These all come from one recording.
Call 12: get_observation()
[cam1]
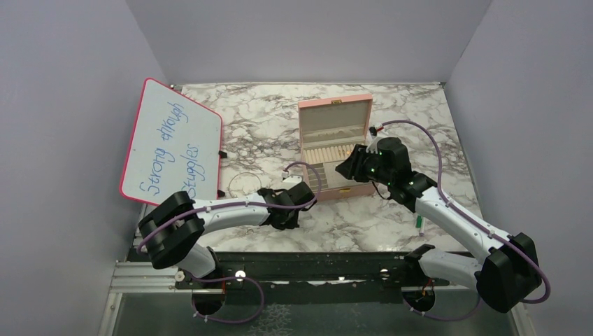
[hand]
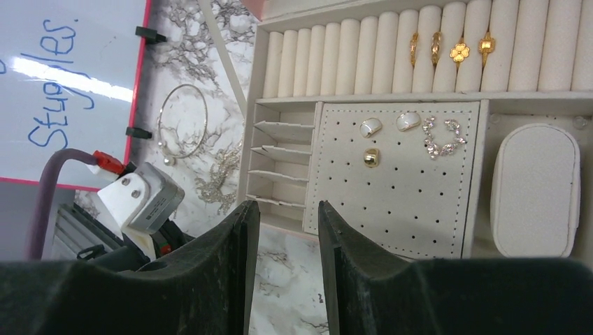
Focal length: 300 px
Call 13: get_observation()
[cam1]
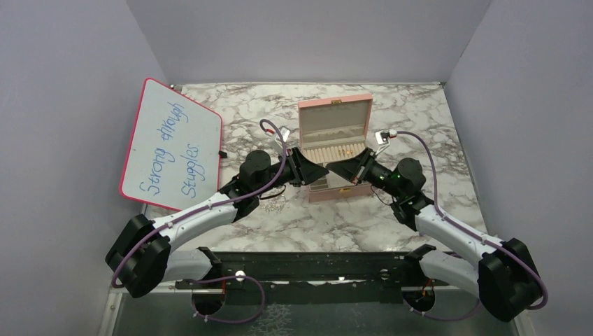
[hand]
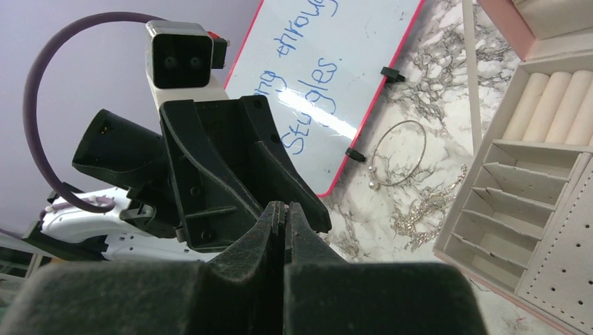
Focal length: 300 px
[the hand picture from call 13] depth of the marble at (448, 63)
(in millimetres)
435mm.

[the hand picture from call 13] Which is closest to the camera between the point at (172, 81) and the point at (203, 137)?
The point at (203, 137).

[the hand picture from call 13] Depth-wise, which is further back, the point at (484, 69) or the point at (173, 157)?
The point at (484, 69).

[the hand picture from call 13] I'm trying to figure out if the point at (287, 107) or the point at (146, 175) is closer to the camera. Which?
The point at (146, 175).

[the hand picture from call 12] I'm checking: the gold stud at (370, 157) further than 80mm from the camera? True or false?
True.

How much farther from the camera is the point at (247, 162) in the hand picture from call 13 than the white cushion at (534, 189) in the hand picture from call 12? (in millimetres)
74mm.

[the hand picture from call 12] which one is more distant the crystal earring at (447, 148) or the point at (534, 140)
The crystal earring at (447, 148).

